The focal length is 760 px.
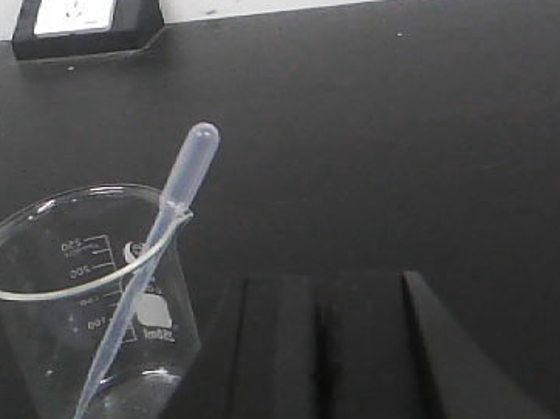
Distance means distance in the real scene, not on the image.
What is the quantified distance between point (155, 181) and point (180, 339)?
0.763ft

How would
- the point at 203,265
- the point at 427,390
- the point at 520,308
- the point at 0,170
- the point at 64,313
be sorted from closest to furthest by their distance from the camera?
the point at 427,390 → the point at 64,313 → the point at 520,308 → the point at 203,265 → the point at 0,170

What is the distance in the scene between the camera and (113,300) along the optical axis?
280 mm

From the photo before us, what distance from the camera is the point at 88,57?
802mm

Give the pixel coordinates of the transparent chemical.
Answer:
(93, 322)

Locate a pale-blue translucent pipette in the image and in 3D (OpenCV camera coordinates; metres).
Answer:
(153, 238), at (-0.048, 0.011, 0.296)

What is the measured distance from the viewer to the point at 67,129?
0.64 m

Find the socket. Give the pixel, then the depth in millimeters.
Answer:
(87, 13), 810 millimeters

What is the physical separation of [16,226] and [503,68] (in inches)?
16.53

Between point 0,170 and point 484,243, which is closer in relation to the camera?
point 484,243

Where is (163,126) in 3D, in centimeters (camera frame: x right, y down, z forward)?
(-9.3, -6.7, 61.4)

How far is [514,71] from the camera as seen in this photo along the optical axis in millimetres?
592

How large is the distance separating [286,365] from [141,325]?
0.21 m

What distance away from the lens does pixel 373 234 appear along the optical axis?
1.411 ft

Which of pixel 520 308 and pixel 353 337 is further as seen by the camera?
pixel 520 308

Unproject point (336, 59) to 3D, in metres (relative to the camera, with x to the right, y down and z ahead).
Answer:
(0.051, -0.136, 0.683)

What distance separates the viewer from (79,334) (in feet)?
0.92

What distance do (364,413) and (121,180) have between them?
1.548ft

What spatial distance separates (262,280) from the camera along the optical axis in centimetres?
11.1

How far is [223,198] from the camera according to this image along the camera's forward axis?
495mm
